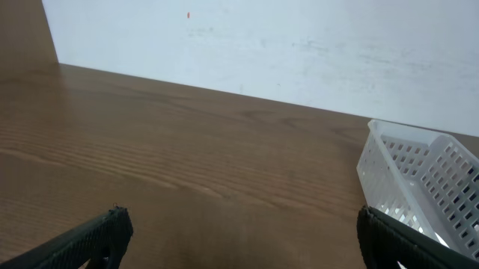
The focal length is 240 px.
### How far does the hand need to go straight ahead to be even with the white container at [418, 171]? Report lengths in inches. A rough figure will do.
Along the gripper's pointing direction, the white container at [418, 171] lies ahead of the fingertips by 10 in.

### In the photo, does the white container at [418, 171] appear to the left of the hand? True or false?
false

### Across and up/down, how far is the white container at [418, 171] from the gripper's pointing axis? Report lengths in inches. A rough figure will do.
In gripper coordinates, pointing the fingers straight at the white container at [418, 171] calls for a shift of 12 in to the right and 6 in down.

